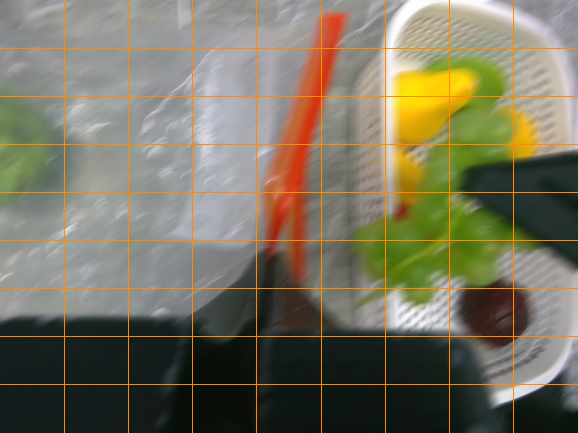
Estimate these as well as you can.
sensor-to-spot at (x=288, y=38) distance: 0.332 meters.
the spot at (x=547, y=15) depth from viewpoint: 0.487 meters.
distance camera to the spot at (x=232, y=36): 0.312 meters.
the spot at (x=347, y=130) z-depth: 0.355 meters.
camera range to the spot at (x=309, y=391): 0.030 meters.
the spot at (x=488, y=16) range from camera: 0.316 meters.
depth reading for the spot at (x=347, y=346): 0.032 meters.
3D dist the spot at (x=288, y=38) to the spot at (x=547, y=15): 0.408 meters.
